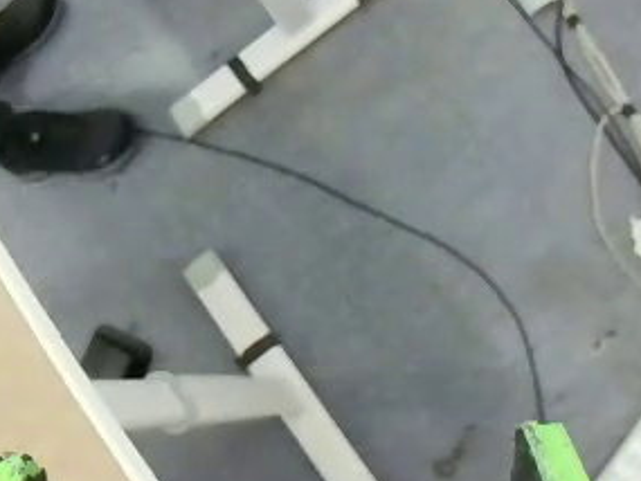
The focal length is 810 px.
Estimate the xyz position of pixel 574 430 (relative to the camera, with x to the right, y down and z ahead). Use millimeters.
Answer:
(358, 264, 1091)

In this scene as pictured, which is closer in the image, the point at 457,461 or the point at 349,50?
the point at 457,461

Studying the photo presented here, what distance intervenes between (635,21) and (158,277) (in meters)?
0.846

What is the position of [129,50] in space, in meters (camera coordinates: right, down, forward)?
(-0.327, -0.330, 1.361)

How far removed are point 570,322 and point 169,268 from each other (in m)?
0.616

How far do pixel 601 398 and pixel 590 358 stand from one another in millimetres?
59

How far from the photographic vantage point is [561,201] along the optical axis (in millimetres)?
1149

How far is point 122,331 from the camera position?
50.41 inches

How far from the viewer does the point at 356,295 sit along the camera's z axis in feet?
3.931

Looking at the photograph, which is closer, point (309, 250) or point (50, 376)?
point (50, 376)

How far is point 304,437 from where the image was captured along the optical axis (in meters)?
1.144

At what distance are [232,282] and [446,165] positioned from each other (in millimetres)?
363

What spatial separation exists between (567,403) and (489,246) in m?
0.252

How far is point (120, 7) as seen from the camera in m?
1.383

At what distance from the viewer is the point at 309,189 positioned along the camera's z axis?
1.243 meters

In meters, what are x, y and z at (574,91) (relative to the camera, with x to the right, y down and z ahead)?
(0.378, -0.225, 1.169)

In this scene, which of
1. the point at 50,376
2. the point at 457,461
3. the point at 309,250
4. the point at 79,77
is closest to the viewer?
the point at 50,376

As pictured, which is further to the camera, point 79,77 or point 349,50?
point 79,77

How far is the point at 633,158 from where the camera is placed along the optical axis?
1.134m

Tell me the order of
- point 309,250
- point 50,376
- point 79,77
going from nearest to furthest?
point 50,376 → point 309,250 → point 79,77

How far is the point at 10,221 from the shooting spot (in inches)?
53.77

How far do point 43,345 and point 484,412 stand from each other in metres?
0.891

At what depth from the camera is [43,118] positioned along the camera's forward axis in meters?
1.288
